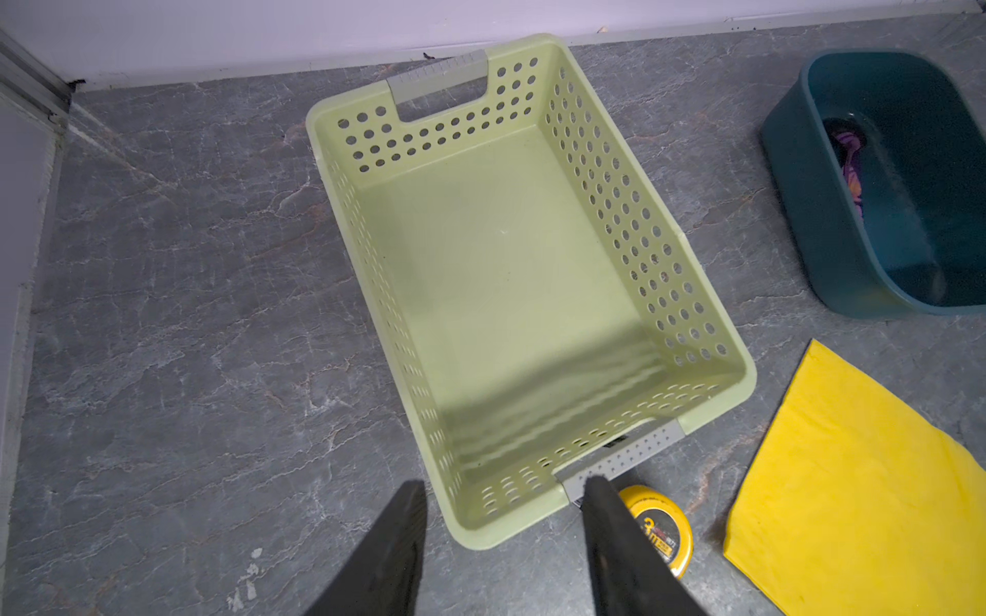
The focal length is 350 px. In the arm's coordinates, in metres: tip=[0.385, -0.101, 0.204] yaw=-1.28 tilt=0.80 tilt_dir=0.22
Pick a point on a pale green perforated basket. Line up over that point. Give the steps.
Pale green perforated basket: at (630, 224)
Spot straight below the gripper: (479, 457)
Offset right in the picture ≈ 0.119 m
Offset up in the picture ≈ 0.165 m
Picture right, in the arm's axes = (cos(yaw), sin(yaw)) = (cos(-1.28), sin(-1.28)) = (0.287, -0.958)
Picture up, in the arm's axes = (-sin(yaw), cos(yaw)) = (0.958, 0.287)
Move = offset right × picture right + offset up × picture up = 0.119 × (0.287, -0.958) + 0.165 × (0.958, 0.287) = (0.192, -0.067) m
Goal = tip + move = (0.385, -0.101) + (0.192, -0.067) = (0.577, -0.168) m
Length of the move = √(0.192² + (-0.067)²) = 0.203 m
Lined up before moving (within 0.02 m)? 0.203 ≥ 0.02, so no
